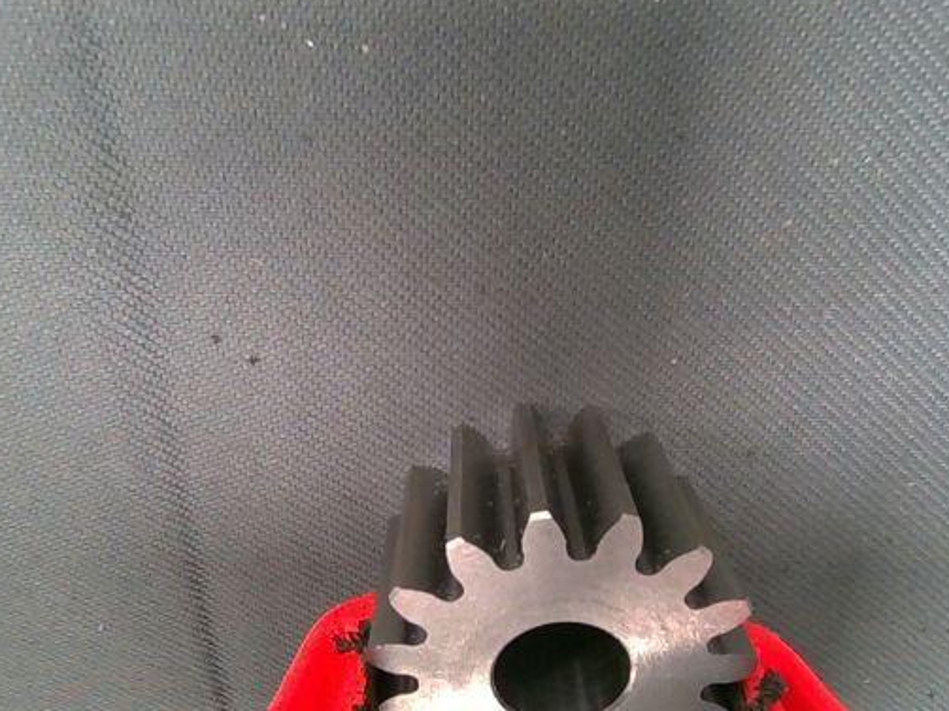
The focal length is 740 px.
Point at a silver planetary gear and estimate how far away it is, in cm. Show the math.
Pixel: (561, 615)
Endpoints: (379, 687), (706, 527)
Apparent size = sqrt((706 - 379)^2 + (687 - 527)^2) = 364 px
Physical size: about 3.9 cm
Distance = focal length * physical size / apparent size = 740 * 3.9 / 364 = 7.9 cm
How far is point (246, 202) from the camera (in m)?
0.08
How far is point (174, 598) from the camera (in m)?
0.10
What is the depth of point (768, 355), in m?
0.09
